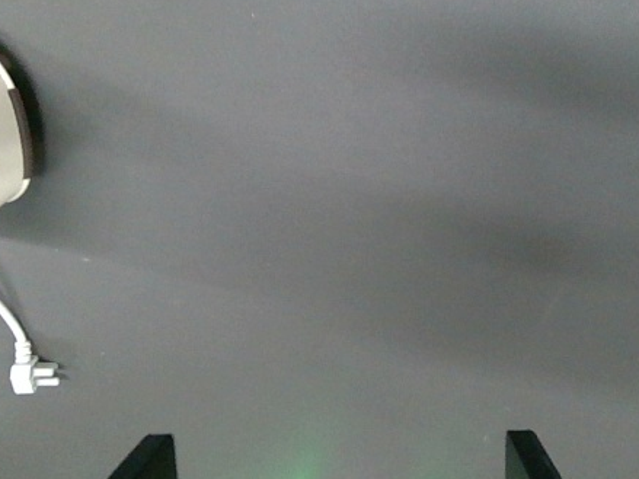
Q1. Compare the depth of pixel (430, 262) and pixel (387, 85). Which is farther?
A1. pixel (430, 262)

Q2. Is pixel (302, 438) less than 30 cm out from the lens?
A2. No

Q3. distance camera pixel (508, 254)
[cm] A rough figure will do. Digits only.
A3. 40

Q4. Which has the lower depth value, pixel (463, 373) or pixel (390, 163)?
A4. pixel (390, 163)

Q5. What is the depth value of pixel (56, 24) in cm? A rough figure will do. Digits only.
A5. 39

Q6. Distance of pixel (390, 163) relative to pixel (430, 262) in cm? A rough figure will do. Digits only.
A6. 8

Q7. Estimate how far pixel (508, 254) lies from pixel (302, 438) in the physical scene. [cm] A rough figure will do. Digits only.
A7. 30

